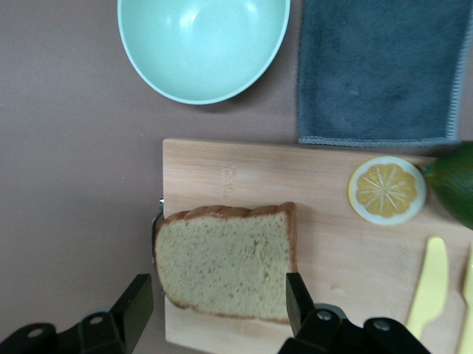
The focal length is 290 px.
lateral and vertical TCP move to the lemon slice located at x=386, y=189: right by 13.3 cm and up by 4.2 cm
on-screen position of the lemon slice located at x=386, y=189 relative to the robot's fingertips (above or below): above
